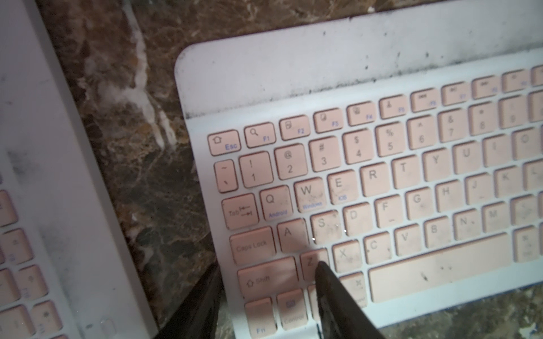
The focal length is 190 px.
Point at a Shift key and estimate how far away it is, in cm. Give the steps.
Location: (268, 278)
Edge pixels: (239, 285), (296, 272)
Size in the image = √((296 - 239)² + (285 - 272)²) = 58 px
Actual size ≈ 2.8 cm
Distance = focal length × actual size / size in the image = 190 × 2.8 / 58 = 9.2 cm
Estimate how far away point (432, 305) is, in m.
0.106
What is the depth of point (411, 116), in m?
0.093
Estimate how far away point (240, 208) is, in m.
0.088
